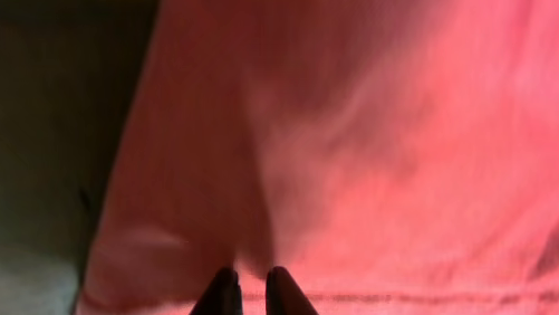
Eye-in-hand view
- Is the distance from the camera to pixel (458, 170) smaller than the distance from the camera to pixel (82, 213)?
- no
- At what distance from the camera does pixel (288, 61) appear?
- Estimated at 8.0 centimetres.
- If you stretched a string from pixel (458, 170) straight to pixel (69, 99), how long would it be?
- Straight line: 10.5 centimetres.
- How far is it from pixel (98, 86) over to pixel (154, 196)?
- Roughly 2.7 centimetres in a straight line.
